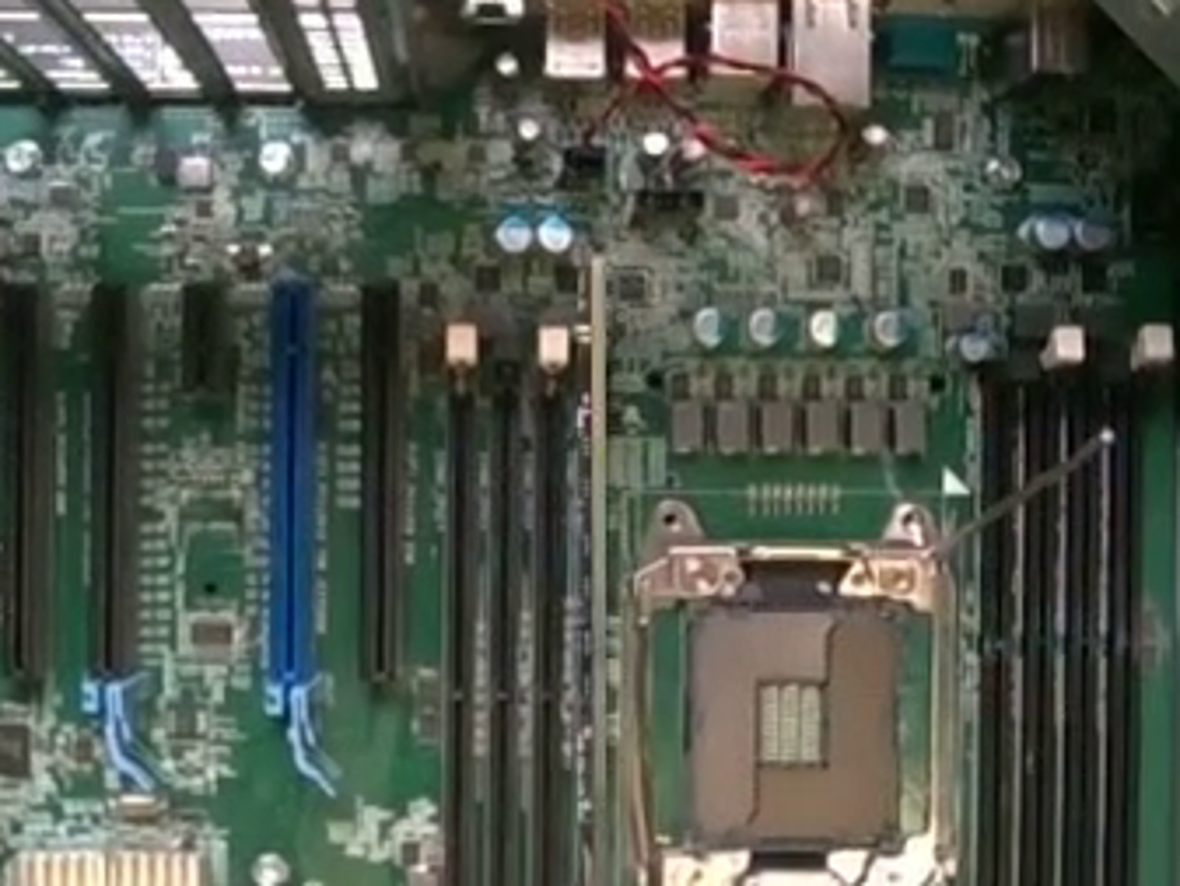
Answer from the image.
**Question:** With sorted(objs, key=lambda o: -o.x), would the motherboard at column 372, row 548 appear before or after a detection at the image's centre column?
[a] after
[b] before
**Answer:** a

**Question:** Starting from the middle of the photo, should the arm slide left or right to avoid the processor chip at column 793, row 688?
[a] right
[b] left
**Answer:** b

